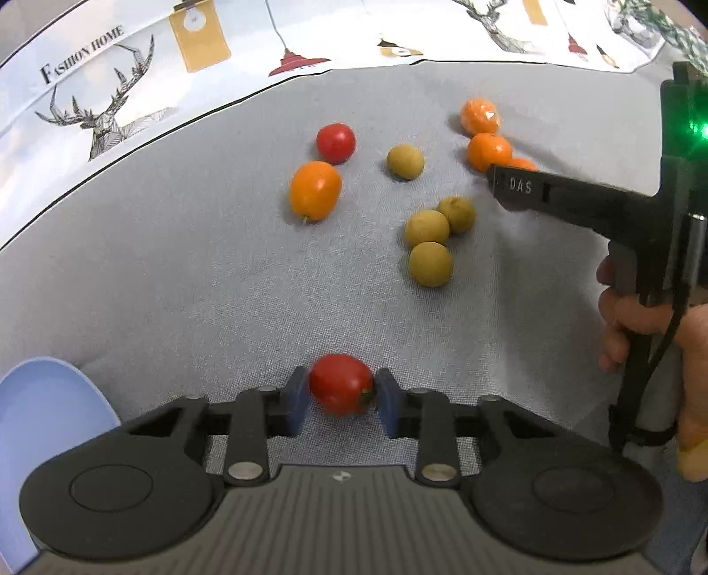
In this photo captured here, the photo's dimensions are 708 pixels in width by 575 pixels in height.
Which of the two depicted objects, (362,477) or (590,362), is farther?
(590,362)

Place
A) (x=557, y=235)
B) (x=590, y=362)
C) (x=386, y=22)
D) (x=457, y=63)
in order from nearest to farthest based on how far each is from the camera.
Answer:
(x=590, y=362) < (x=557, y=235) < (x=457, y=63) < (x=386, y=22)

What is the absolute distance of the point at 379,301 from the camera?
0.186m

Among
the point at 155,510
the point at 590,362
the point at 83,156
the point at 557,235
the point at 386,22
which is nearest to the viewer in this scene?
the point at 155,510

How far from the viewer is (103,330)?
17.9 cm

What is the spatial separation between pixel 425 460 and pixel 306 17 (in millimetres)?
489

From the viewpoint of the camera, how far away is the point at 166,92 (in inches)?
11.90

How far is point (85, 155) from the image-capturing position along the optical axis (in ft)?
0.887

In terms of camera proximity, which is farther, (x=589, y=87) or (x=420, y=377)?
(x=589, y=87)

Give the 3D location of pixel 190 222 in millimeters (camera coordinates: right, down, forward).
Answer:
(-112, -53, 216)

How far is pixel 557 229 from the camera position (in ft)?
0.676

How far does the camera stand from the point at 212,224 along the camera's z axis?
214 millimetres

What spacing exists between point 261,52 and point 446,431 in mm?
442

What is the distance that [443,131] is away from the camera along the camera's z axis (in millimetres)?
256

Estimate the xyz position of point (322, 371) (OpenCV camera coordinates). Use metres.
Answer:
(-0.010, 0.033, 0.141)

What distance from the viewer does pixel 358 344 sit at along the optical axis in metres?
0.175

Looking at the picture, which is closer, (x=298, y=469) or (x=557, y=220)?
(x=298, y=469)

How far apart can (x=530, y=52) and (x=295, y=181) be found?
1.699 feet

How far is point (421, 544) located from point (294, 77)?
37.4 cm

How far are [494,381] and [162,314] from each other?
7.82 inches

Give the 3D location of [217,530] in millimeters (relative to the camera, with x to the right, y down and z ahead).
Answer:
(-21, 39, 42)

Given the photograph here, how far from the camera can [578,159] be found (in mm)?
244

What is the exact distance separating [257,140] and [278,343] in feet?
0.594
